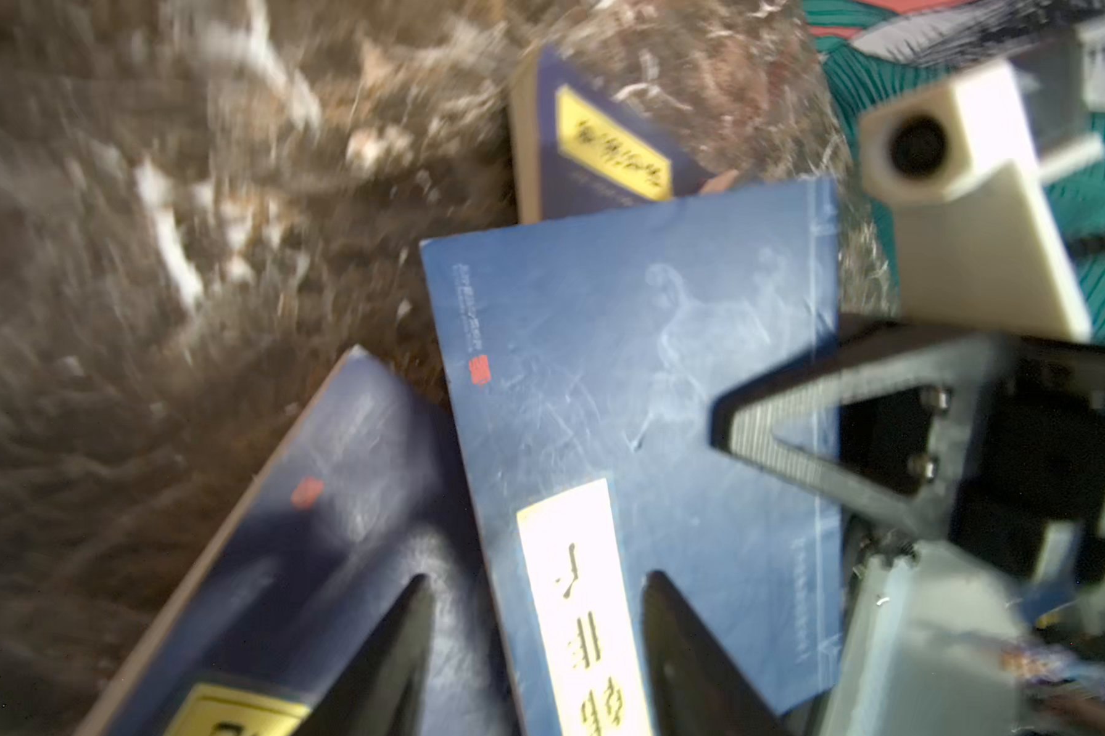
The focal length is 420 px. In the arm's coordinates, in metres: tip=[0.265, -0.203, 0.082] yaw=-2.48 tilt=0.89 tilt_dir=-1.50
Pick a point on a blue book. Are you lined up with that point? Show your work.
Blue book: at (610, 317)
Where the gripper would land if lowered straight down: (452, 563)
Gap right in the picture ≈ 0.027 m
Gap up in the picture ≈ 0.067 m
Picture right, in the arm's axes = (cos(yaw), sin(yaw)) = (cos(-2.48), sin(-2.48)) = (-0.789, -0.614)
Picture up, in the arm's axes = (-sin(yaw), cos(yaw)) = (0.614, -0.789)
Move = gap right * picture right + gap up * picture up = 0.027 * (-0.789, -0.614) + 0.067 * (0.614, -0.789) = (0.020, -0.069) m
New position = tip + move = (0.265, -0.203) + (0.020, -0.069) = (0.285, -0.272) m
Distance to move = sqrt(0.020^2 + (-0.069)^2) = 0.072 m
Lined up (within 0.02 m)? 0.072 >= 0.02, so no
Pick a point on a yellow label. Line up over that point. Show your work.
Yellow label: at (565, 527)
Where the gripper would land if lowered straight down: (452, 563)
Gap right in the picture ≈ 0.027 m
Gap up in the picture ≈ 0.010 m
Picture right, in the arm's axes = (cos(yaw), sin(yaw)) = (cos(-2.48), sin(-2.48)) = (-0.789, -0.614)
Picture up, in the arm's axes = (-sin(yaw), cos(yaw)) = (0.614, -0.789)
Move = gap right * picture right + gap up * picture up = 0.027 * (-0.789, -0.614) + 0.010 * (0.614, -0.789) = (-0.015, -0.024) m
New position = tip + move = (0.265, -0.203) + (-0.015, -0.024) = (0.250, -0.227) m
Distance to move = sqrt((-0.015)^2 + (-0.024)^2) = 0.028 m
Lined up before moving (within 0.02 m)? 0.028 >= 0.02, so no
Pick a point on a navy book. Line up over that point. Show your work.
Navy book: at (343, 550)
Where the gripper would land if lowered straight down: (452, 563)
Gap right in the picture ≈ -0.032 m
Gap up in the picture ≈ 0.007 m
Picture right, in the arm's axes = (cos(yaw), sin(yaw)) = (cos(-2.48), sin(-2.48)) = (-0.789, -0.614)
Picture up, in the arm's axes = (-sin(yaw), cos(yaw)) = (0.614, -0.789)
Move = gap right * picture right + gap up * picture up = -0.032 * (-0.789, -0.614) + 0.007 * (0.614, -0.789) = (0.030, 0.014) m
New position = tip + move = (0.265, -0.203) + (0.030, 0.014) = (0.295, -0.189) m
Distance to move = sqrt(0.030^2 + 0.014^2) = 0.033 m
Lined up before moving (within 0.02 m)? 0.033 >= 0.02, so no
